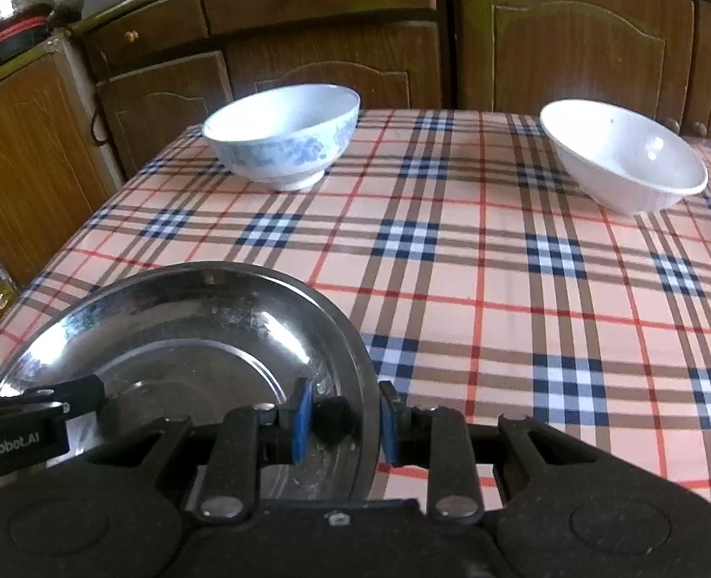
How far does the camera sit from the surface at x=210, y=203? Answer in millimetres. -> 330 mm
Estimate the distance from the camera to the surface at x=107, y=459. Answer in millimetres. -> 67 mm
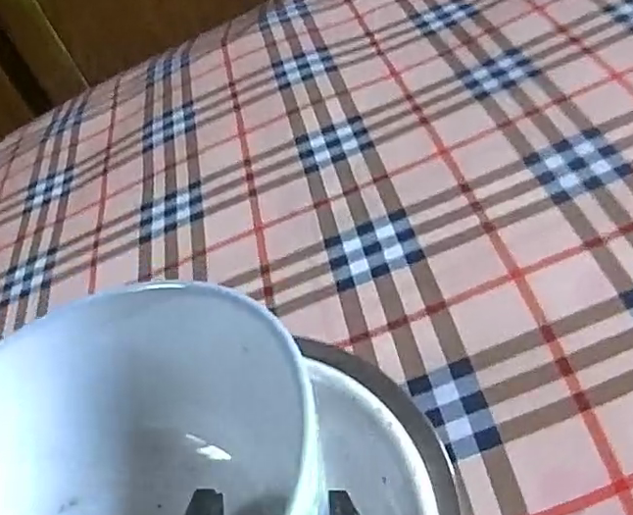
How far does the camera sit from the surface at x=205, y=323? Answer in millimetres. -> 156 mm
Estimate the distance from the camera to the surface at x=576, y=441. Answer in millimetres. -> 221 mm
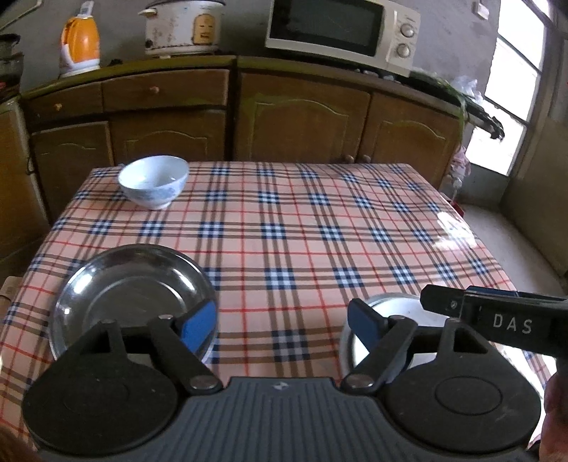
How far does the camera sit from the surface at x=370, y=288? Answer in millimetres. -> 366 mm
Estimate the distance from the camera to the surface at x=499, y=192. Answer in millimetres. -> 1700 mm
